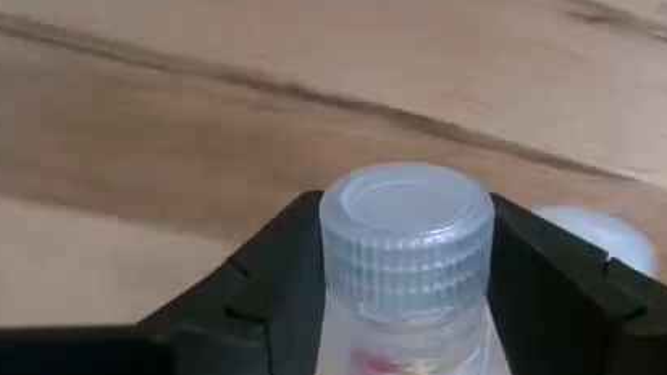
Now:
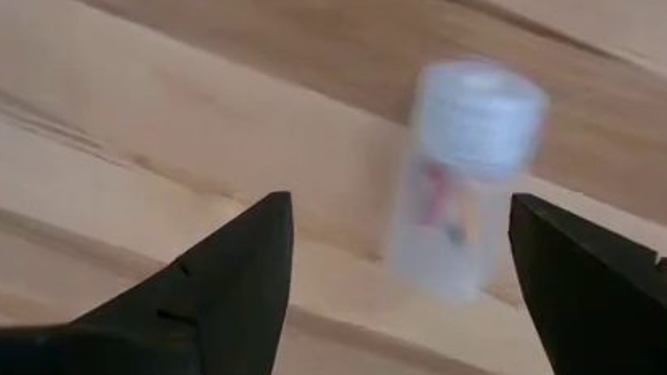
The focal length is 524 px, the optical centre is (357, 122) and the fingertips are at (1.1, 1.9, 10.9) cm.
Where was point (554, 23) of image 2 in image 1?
[568, 153]
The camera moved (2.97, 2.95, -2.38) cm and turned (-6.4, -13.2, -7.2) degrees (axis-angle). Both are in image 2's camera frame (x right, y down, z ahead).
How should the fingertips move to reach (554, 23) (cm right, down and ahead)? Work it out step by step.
In image 1: (568, 153)
Lens distortion: small
Corrected for the turn = (568, 153) rotated by (6.4, 13.2, 7.2) degrees = (722, 132)
Disparity in x = 722 - 554 = 168 px
Pixels from centre = 722 - 357 = 365 px
Depth = (focal length * move right - pixels from centre * move ahead) / disparity = (524 * 2.97 - 365 * (-2.38)) / 168 = (1556.28 - (-868.7)) / 168 = 2424.98 / 168 = 14.4 cm
Right of the camera = (x - centre x) * depth / focal length = (554 - 357) * 14.4 / 524 = 5.4 cm
Down from the camera = (y - centre y) * depth / focal length = (23 - 122) * 14.4 / 524 = -2.7 cm
Offset = (right, down, depth) - fingertips = (5.4, -2.7, 14.4) - (1.1, 1.9, 10.9) = (4.3, -4.6, 3.5) cm
Between the fingers? no
